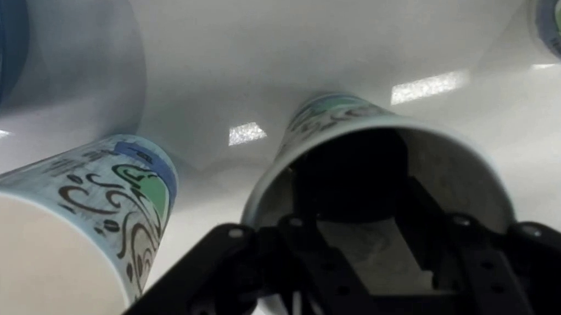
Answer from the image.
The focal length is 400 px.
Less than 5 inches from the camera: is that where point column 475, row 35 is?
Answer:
no
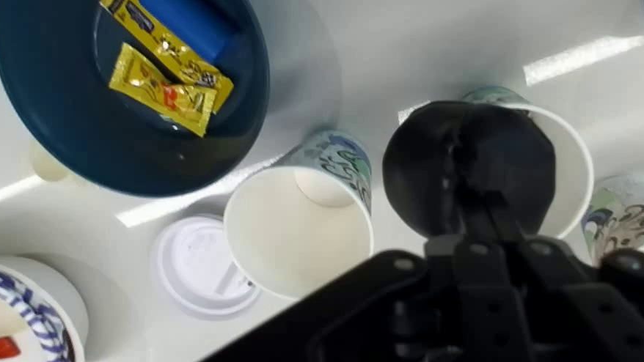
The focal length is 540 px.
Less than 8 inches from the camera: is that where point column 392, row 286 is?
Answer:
yes
